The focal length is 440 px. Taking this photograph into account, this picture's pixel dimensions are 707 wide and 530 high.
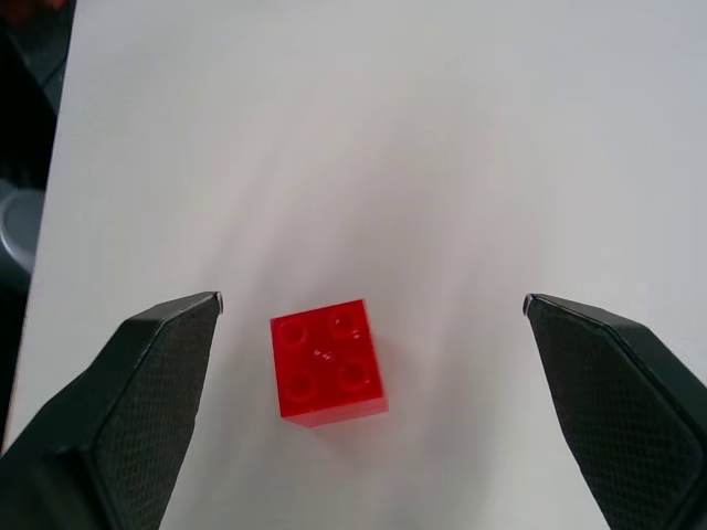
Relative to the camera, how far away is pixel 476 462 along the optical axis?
133 millimetres

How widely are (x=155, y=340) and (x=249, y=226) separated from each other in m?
0.13

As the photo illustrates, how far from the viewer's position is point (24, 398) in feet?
0.55

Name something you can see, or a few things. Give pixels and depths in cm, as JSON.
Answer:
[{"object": "red cube", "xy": [328, 360], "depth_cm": 12.9}]

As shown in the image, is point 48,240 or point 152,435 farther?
point 48,240

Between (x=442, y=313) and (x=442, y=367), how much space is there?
0.02 meters

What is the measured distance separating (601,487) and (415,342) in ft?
0.29

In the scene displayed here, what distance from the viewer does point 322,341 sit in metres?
0.13

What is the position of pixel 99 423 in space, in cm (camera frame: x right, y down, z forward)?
(-3.2, 2.0, 5.5)

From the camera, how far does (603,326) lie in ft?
0.24

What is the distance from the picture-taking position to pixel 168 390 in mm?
73

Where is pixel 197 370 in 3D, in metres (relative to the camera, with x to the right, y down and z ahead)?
(-0.031, 0.021, 0.088)

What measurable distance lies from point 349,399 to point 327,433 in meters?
0.03

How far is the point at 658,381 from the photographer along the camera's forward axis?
62 millimetres

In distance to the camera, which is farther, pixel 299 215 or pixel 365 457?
pixel 299 215

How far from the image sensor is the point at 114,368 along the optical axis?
63 millimetres

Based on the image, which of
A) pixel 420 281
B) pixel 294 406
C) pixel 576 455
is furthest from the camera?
pixel 420 281

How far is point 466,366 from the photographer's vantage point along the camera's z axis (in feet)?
0.50
